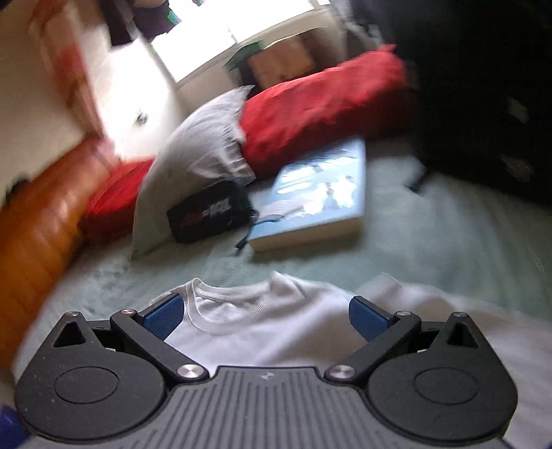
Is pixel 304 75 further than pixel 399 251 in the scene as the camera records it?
Yes

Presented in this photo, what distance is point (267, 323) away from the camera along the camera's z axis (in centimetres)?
27.3

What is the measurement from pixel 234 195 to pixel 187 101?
2.346 m

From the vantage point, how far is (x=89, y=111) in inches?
49.39

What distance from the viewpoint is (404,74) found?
0.953 ft

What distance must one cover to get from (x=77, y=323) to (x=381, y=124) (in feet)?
1.829

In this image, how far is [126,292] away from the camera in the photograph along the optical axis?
0.512 meters

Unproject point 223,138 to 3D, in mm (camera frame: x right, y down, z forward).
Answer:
(-109, -243, 594)

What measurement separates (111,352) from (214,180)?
0.487 m

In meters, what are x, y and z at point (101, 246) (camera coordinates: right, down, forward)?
(-0.709, 0.037, 0.928)

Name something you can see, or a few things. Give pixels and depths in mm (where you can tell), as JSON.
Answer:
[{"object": "neckline", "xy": [220, 299], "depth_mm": 346}, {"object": "orange headboard", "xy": [38, 215]}, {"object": "shirt", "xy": [293, 331], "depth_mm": 243}]

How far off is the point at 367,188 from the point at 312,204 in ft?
0.311

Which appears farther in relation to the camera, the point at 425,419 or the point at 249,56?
the point at 249,56

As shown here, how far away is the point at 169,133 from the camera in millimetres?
2121

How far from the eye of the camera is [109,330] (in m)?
0.076

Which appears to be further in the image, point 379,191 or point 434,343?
point 379,191

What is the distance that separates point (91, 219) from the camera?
3.041 ft

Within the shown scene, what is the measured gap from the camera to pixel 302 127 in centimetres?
54.1
